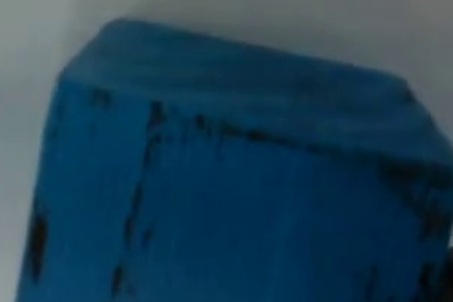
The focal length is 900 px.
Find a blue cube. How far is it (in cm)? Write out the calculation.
Position in the image: (230, 237)
Edge pixels: (33, 203), (442, 272)
Size in pixels = √((442 - 33)² + (272 - 203)²) = 415 px
True size ≈ 4.7 cm
Depth = focal length · true size / size in pixels = 900 · 4.7 / 415 = 10.2 cm
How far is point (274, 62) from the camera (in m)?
0.140
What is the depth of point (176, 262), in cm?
10.6
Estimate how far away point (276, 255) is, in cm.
10.4
